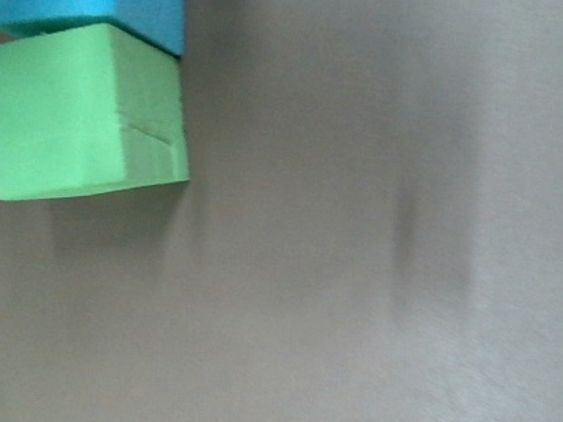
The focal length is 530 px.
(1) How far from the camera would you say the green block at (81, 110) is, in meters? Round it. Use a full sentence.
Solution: The range from the camera to the green block at (81, 110) is 0.21 m.
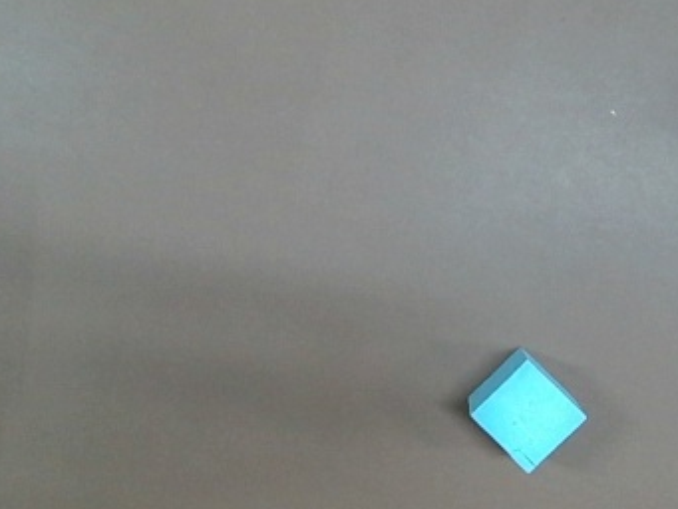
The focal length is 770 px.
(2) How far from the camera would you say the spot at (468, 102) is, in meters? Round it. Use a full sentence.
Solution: The range from the camera to the spot at (468, 102) is 0.59 m.
